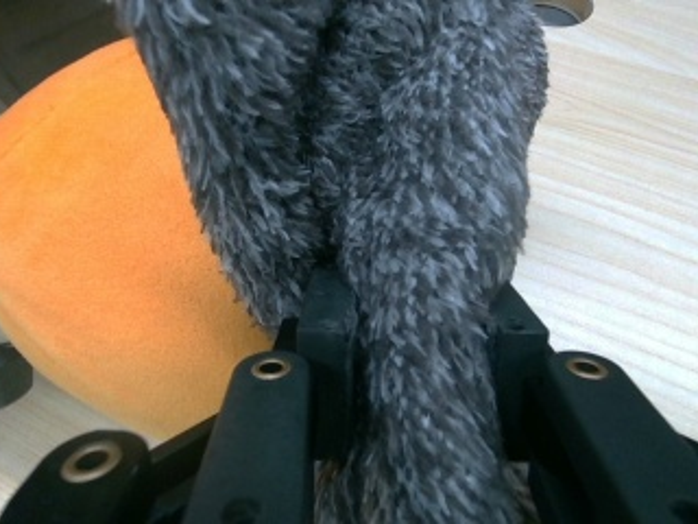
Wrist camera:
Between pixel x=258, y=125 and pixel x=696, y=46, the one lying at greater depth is pixel x=696, y=46.
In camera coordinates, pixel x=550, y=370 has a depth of 6.9 cm.
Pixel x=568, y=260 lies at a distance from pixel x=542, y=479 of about 15.9 cm.
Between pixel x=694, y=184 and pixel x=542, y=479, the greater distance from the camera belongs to pixel x=694, y=184.
